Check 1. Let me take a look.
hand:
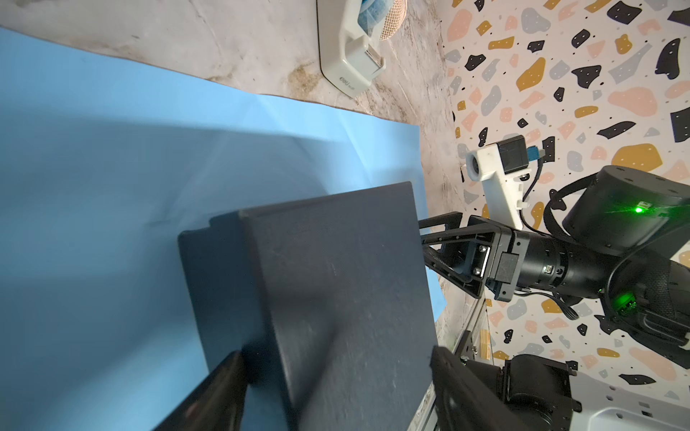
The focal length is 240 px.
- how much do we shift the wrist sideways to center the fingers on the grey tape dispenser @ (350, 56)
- 0.012 meters right
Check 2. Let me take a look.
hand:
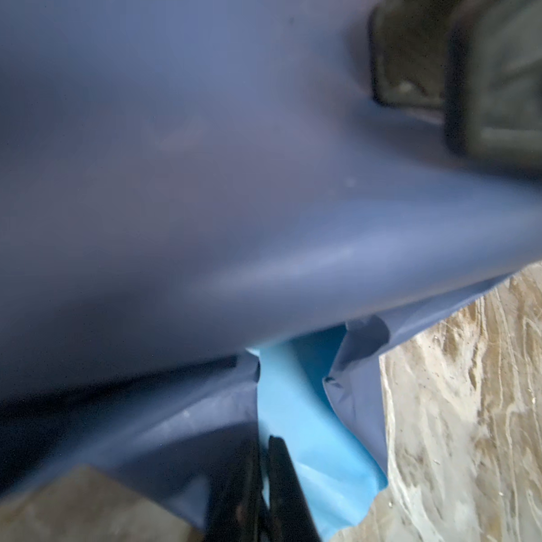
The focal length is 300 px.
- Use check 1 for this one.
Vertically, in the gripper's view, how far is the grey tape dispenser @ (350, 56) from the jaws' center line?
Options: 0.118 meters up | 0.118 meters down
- 0.118 meters up
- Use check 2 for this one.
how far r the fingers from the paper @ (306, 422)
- 0.020 meters
